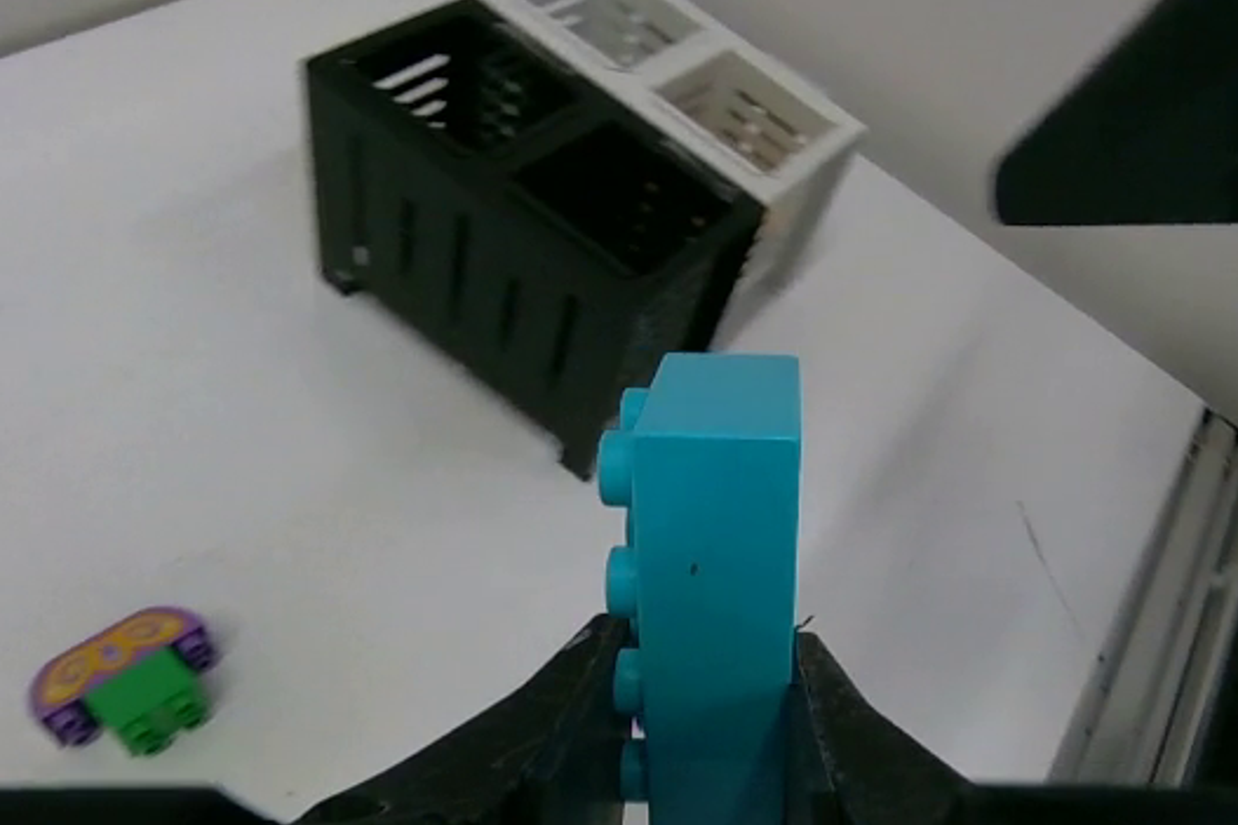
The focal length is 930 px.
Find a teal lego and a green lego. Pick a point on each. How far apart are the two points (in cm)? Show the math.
Teal lego: pixel (698, 461), depth ≈ 11.0 cm
Green lego: pixel (149, 701), depth ≈ 33.9 cm
Offset across the image ≈ 22.5 cm
Depth offset = 33.9 - 11.0 = 22.9 cm
Distance = sqrt(offset across the image^2 + depth offset^2) = sqrt(22.5^2 + 22.9^2) = 32.1 cm
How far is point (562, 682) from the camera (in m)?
0.109
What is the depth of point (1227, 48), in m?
0.179
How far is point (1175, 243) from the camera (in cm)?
68.1
